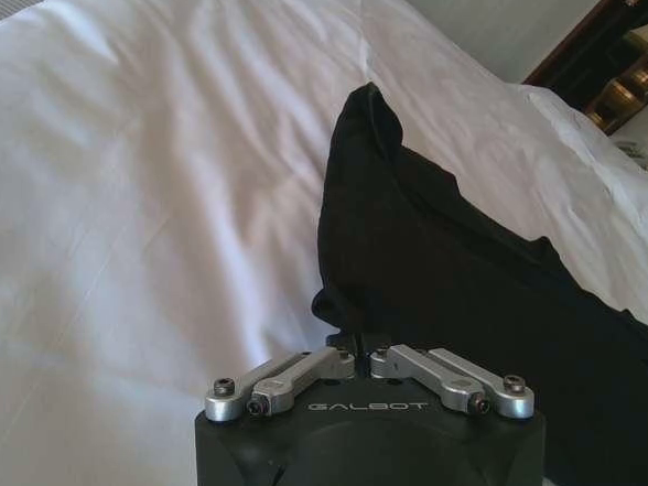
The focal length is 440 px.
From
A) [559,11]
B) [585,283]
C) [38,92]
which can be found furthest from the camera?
[559,11]

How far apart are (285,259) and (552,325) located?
0.27 meters

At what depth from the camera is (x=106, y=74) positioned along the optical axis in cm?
28.5

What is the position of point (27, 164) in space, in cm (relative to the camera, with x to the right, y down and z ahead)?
(-14.0, -3.7, 20.6)

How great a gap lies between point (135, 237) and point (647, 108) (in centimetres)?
293.5

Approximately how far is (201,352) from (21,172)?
0.12 metres

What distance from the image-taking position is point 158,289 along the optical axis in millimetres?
204

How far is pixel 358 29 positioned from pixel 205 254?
593mm

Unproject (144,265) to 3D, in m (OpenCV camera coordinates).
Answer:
(-0.085, 0.011, 0.209)

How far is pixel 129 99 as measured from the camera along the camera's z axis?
281mm

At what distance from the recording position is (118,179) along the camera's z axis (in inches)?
9.14

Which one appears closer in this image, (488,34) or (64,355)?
(64,355)

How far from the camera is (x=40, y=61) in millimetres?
259

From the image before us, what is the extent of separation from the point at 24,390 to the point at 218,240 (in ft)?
0.39

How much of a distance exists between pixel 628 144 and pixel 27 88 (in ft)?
8.25

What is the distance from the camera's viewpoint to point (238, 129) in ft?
1.11

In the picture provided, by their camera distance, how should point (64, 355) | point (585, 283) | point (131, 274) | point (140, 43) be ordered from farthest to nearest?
1. point (585, 283)
2. point (140, 43)
3. point (131, 274)
4. point (64, 355)

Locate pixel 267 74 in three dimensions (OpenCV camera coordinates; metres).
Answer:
(-0.056, -0.166, 0.427)

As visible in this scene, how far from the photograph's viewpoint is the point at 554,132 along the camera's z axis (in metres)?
1.29

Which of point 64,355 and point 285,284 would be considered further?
point 285,284

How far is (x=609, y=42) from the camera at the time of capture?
3.09m

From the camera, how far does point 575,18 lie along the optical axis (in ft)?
10.35

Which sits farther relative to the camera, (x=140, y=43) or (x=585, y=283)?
(x=585, y=283)
